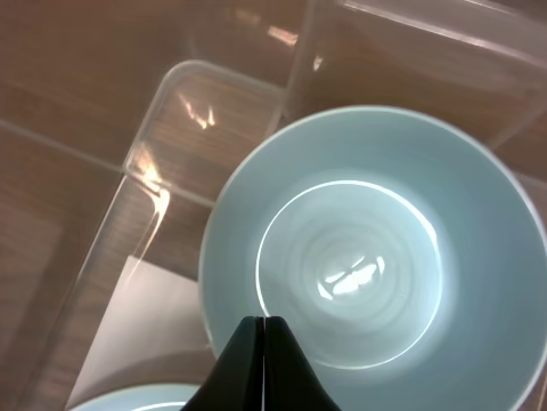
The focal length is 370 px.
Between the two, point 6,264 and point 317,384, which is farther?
point 6,264

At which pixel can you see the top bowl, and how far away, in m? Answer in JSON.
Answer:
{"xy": [386, 251], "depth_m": 0.180}

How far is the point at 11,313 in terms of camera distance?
198 millimetres

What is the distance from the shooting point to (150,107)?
0.216m

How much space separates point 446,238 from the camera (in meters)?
0.172

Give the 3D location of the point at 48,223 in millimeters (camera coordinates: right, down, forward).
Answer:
(-129, 10, 206)

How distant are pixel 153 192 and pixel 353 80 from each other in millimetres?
133

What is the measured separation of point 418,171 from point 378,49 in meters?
0.096

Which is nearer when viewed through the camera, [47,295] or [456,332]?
[456,332]

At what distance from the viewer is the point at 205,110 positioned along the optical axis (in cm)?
21.5

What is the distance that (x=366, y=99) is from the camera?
21.6 cm

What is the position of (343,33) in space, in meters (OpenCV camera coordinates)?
(0.042, -0.103, 0.222)

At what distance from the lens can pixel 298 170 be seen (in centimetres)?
16.5

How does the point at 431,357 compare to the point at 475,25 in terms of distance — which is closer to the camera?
the point at 431,357

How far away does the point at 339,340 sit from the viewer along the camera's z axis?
6.99 inches

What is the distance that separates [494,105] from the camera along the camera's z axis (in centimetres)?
21.3

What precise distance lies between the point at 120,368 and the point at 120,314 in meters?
0.028

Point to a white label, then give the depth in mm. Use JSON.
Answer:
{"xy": [143, 331], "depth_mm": 193}

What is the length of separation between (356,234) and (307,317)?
4.6 centimetres
